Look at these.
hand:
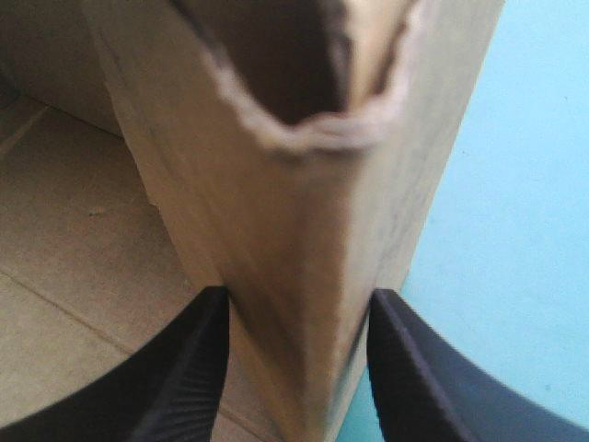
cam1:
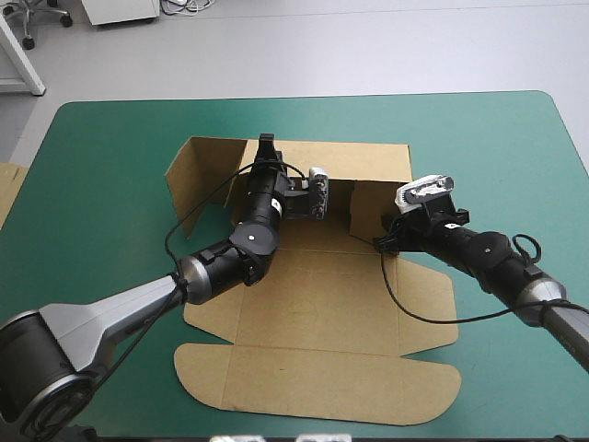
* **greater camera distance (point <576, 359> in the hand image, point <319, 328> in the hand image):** Point <576, 359> in the hand image.
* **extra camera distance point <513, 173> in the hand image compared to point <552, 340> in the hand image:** 4.3 cm.
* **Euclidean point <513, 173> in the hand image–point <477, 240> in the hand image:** 4.6 cm.
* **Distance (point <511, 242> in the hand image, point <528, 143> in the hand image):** 6.4 cm.
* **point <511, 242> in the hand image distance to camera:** 23.0 cm.
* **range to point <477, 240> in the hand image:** 23.3 cm.
